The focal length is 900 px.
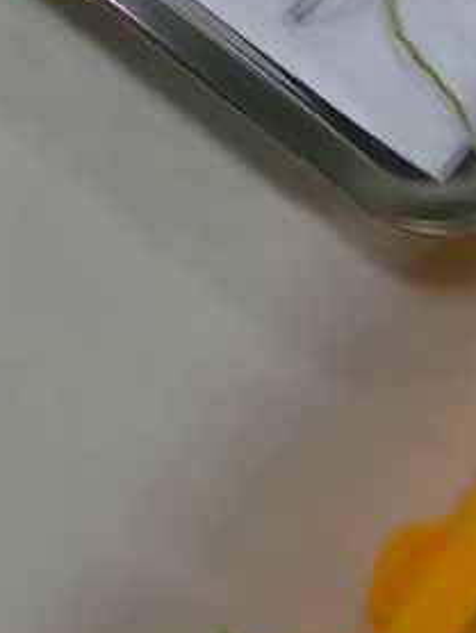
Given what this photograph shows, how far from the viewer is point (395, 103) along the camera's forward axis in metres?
0.284

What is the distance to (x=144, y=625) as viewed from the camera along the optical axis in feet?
0.904

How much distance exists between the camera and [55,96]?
0.926 ft

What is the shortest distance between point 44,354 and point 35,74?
0.085 metres

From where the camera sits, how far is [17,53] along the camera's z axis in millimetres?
282

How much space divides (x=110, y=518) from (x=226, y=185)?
11.0 cm

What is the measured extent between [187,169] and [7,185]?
55 millimetres

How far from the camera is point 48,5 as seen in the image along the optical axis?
0.283 meters

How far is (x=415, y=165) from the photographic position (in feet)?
0.932

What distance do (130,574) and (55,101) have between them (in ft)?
0.487

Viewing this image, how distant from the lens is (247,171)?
283 mm

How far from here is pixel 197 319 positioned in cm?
28.2

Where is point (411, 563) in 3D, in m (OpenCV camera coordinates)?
(0.054, 0.076, 0.272)

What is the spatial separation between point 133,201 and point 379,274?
79 mm

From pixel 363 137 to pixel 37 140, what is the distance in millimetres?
100

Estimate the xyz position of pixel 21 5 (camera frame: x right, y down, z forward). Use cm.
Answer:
(-6.6, -9.4, 28.2)

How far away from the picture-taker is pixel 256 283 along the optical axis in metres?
0.283

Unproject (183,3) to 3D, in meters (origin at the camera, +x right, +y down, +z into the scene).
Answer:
(-0.017, -0.095, 0.284)
